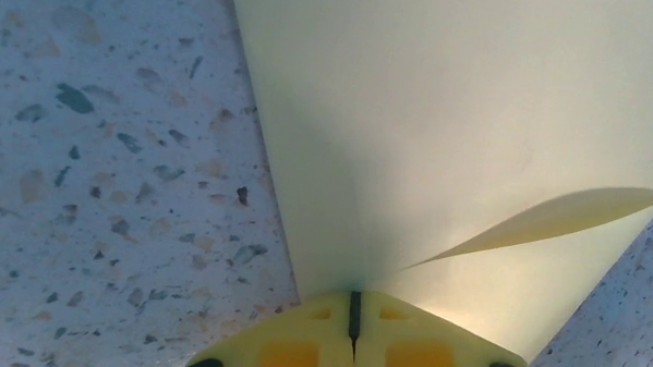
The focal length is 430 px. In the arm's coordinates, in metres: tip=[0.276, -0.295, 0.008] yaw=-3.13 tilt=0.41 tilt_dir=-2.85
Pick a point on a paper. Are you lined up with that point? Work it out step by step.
Paper: pixel (459, 58)
Where the gripper would land: (353, 312)
Gap right in the picture ≈ 0.022 m
Gap up in the picture ≈ 0.054 m
Picture right, in the arm's axes = (cos(yaw), sin(yaw)) = (cos(-3.13), sin(-3.13)) = (-1.000, -0.012)
Picture up, in the arm's axes = (-sin(yaw), cos(yaw)) = (0.012, -1.000)
Move = gap right × picture right + gap up × picture up = 0.022 × (-1.000, -0.012) + 0.054 × (0.012, -1.000) = (-0.021, -0.054) m
New position = tip + move = (0.276, -0.295) + (-0.021, -0.054) = (0.255, -0.349) m
Distance to move = √((-0.021)² + (-0.054)²) = 0.058 m
Lined up (within 0.02 m)? 0.058 ≥ 0.02, so no
